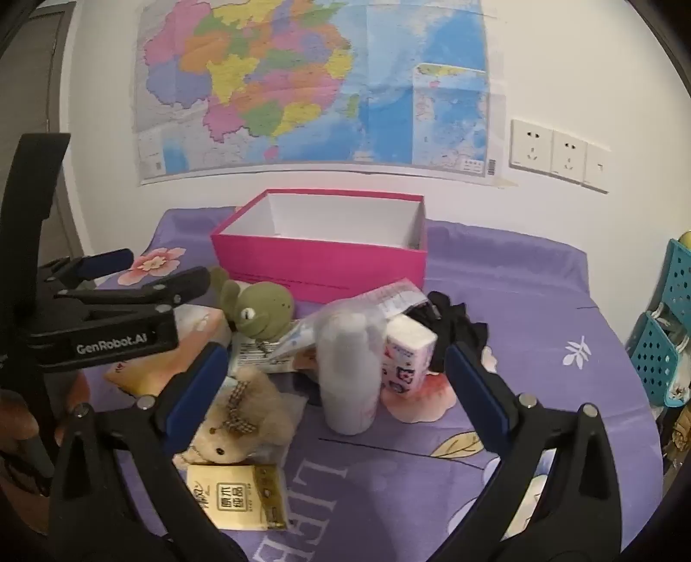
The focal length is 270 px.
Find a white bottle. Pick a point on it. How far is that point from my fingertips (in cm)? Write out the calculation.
Where the fingertips would meet: pixel (337, 343), depth ≈ 12.9 cm
White bottle: pixel (349, 332), depth ≈ 14.6 cm
Forward = object depth − fingertip depth = 14.6 − 12.9 = 1.7 cm
Right of the fingertips ≈ 0.7 cm
Down from the fingertips ≈ -0.2 cm
Total distance = √(forward² + right² + down²) = √(1.7² + 0.7² + (-0.2)²) = 1.8 cm
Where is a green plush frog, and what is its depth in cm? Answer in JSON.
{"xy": [260, 309], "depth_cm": 24.8}
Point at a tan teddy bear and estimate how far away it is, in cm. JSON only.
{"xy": [245, 416], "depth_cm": 15.9}
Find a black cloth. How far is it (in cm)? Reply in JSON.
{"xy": [447, 319], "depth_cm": 23.9}
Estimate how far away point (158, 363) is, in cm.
18.8
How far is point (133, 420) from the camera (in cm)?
5.2
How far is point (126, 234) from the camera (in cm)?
80.1
